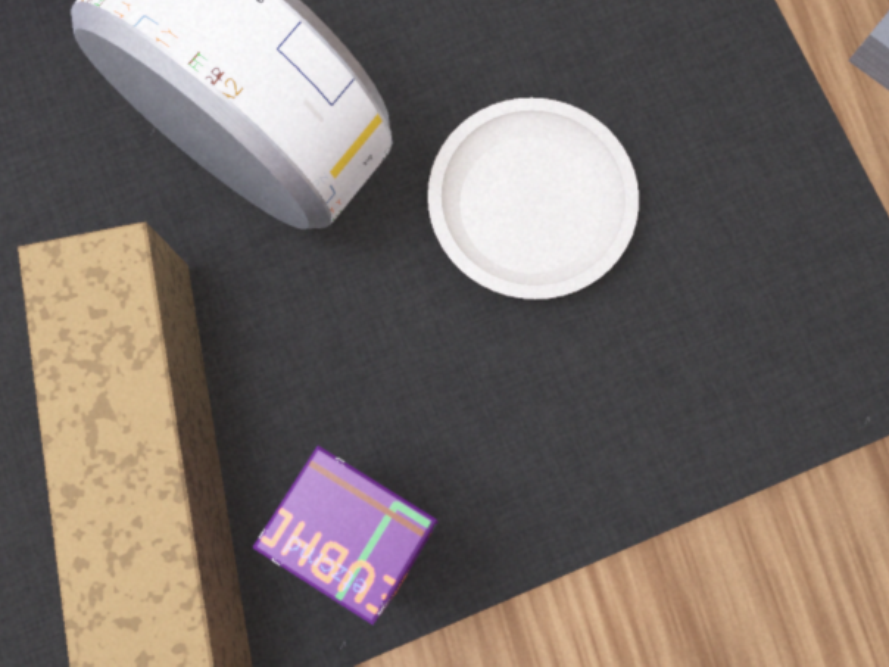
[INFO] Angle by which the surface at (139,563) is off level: 0°
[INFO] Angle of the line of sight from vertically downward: 11°
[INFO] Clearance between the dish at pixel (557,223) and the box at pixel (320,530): 6.4 centimetres
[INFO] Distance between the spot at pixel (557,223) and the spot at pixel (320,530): 13.0 centimetres
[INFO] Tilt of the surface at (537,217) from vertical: 90°
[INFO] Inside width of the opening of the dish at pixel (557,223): 5.5 centimetres
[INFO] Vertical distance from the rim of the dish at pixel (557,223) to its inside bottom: 0.8 centimetres
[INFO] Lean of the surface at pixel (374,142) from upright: 9°
